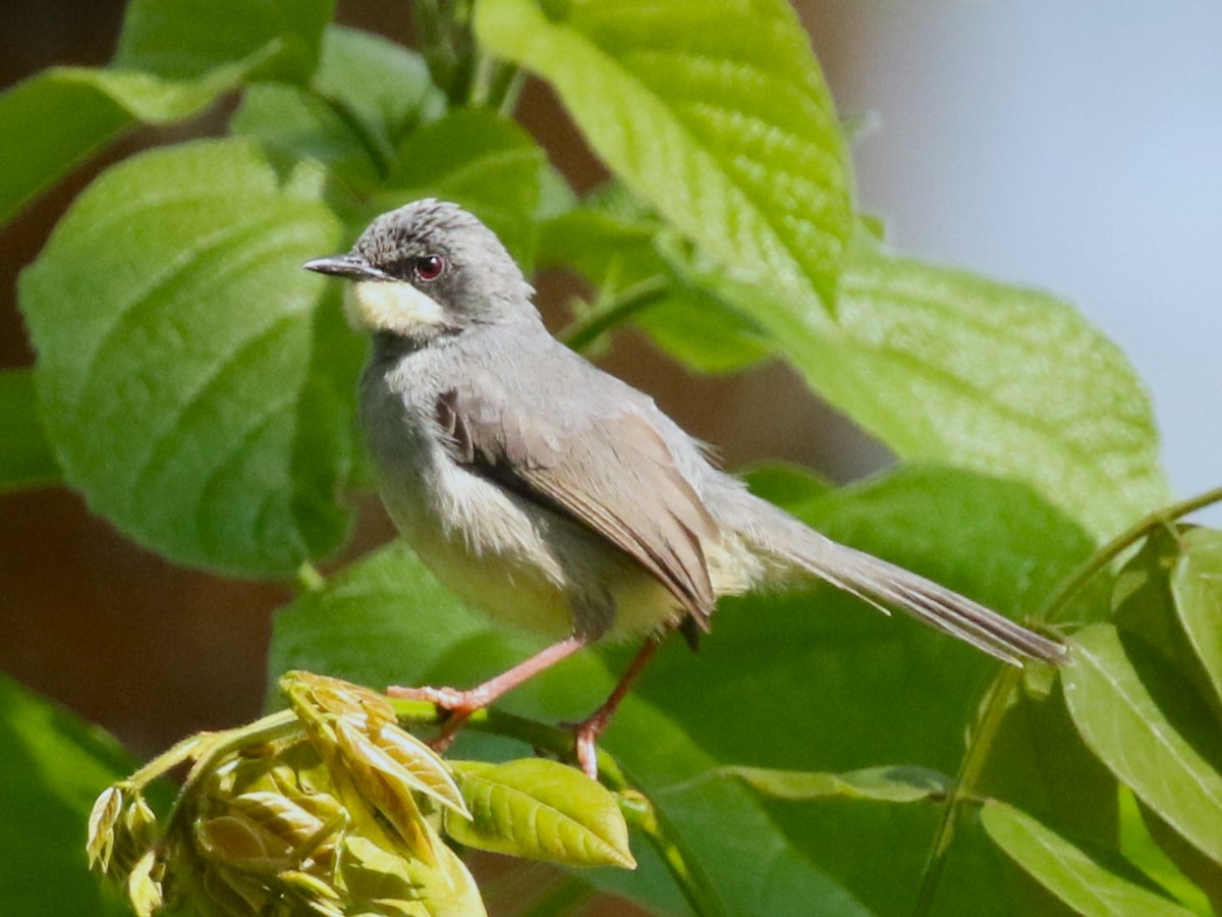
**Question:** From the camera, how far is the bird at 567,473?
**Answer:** 30.4 cm

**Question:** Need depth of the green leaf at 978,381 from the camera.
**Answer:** 34.0 cm

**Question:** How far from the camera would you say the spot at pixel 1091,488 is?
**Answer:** 33.0 cm

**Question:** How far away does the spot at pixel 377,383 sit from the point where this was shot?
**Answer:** 32.2 cm

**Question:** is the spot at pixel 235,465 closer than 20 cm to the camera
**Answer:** no

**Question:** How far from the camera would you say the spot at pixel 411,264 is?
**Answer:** 32.9 cm

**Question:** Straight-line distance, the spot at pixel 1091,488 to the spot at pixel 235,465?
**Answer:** 12.3 cm

